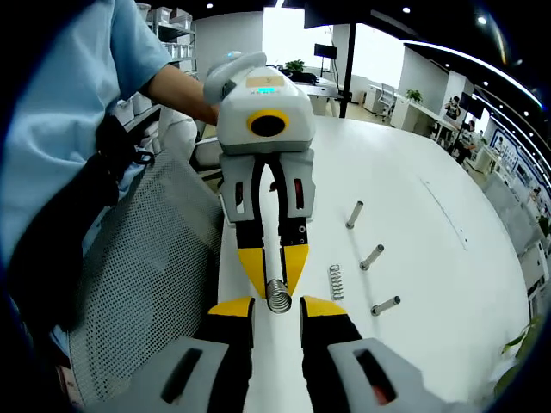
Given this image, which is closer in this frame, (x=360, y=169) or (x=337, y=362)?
(x=337, y=362)

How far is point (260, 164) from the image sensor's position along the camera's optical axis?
0.162 m

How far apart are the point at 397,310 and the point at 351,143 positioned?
528 millimetres

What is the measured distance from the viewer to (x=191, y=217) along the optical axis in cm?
27.1

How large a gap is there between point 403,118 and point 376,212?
3.678 m

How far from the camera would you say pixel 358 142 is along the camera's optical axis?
0.569 metres

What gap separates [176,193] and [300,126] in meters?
0.221

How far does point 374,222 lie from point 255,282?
28.1 cm

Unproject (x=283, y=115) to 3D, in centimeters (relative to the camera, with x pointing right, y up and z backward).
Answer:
(0.3, 6.1, -10.3)

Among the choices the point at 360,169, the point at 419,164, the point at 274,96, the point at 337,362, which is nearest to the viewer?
the point at 337,362

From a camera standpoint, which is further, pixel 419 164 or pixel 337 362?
pixel 419 164

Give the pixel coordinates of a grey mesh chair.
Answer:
(146, 259)

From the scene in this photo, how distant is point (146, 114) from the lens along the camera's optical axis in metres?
1.206

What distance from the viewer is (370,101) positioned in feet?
11.133

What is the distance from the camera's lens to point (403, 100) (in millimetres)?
2429

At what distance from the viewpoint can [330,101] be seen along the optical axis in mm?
2655

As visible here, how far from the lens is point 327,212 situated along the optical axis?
33.8 cm

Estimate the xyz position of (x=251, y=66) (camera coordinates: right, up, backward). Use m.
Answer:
(-0.020, 0.109, -0.102)
